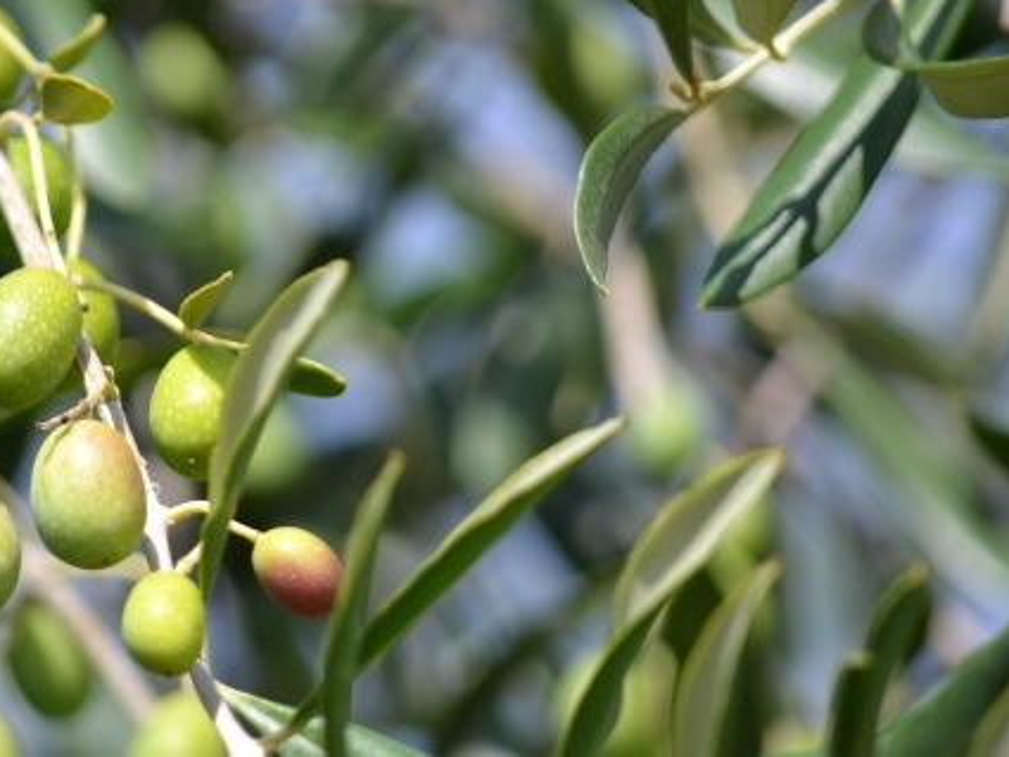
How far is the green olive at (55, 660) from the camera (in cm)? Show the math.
Edges: (19, 608), (76, 713)
Physical span ≈ 2.1 cm
Span in pixels = sqrt((76 - 19)^2 + (713 - 608)^2) = 119 px
Focal length ≈ 6270 px
Depth = focal length * physical span / span in pixels = 6270 * 2.1 / 119 = 110.6 cm
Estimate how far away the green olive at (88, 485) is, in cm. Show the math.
Edges: (88, 418), (88, 570)
Physical span ≈ 2.2 cm
Span in pixels = 570 - 418 = 152 px
Depth = focal length * physical span / span in pixels = 6270 * 2.2 / 152 = 90.8 cm
